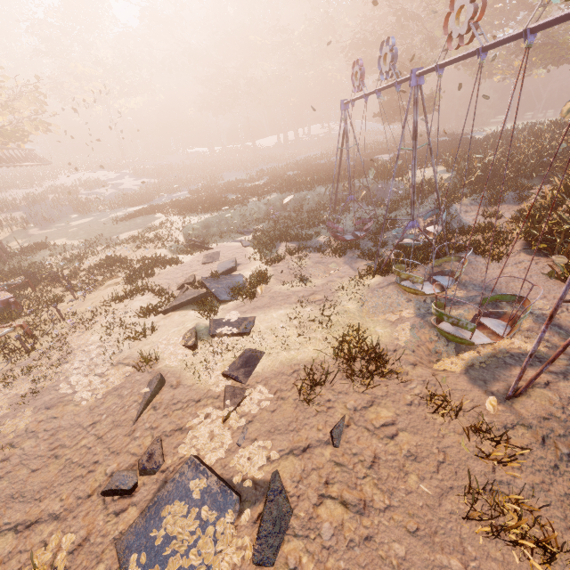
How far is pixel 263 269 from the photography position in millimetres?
13188

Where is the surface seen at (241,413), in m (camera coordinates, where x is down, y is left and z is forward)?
(2.86, 0.96, 6.32)

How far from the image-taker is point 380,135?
6788 centimetres

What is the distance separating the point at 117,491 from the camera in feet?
17.0

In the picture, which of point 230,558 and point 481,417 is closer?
point 230,558

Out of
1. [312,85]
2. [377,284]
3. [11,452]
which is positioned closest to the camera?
[11,452]

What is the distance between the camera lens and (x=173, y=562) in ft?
13.6

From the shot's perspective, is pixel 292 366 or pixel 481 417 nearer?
pixel 481 417

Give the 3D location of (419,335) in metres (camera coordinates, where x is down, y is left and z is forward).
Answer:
(1.38, -3.70, 7.81)

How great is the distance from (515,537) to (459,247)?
386 inches

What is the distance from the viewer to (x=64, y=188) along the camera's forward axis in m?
39.3

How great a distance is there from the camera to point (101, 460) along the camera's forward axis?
591cm

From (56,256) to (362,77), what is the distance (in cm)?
2121

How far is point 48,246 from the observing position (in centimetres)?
2122

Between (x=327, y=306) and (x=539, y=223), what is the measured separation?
9163 millimetres

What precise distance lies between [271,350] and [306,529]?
4.24m

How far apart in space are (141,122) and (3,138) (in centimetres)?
6338

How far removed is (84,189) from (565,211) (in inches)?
2029

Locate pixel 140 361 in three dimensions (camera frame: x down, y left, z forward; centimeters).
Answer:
(224, 426, 840)

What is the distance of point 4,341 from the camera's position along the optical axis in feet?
34.9

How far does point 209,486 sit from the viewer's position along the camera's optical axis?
4914 millimetres

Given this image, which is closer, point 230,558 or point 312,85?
point 230,558

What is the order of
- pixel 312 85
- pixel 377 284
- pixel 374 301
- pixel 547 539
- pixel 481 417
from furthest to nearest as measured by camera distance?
pixel 312 85 → pixel 377 284 → pixel 374 301 → pixel 481 417 → pixel 547 539
